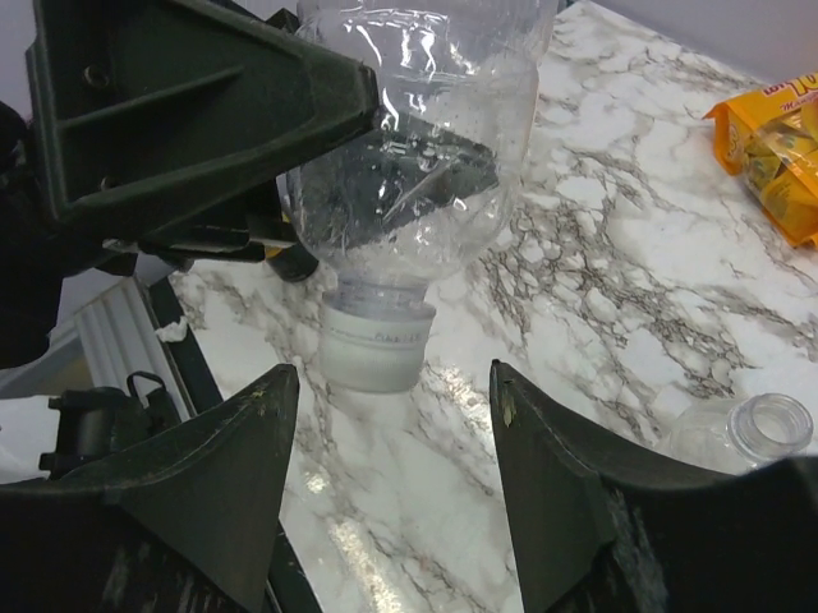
how much to nudge the hand left or right for the white cap
=> Compared with the fingertips, the white cap sits off to the side by 0.004 metres left.
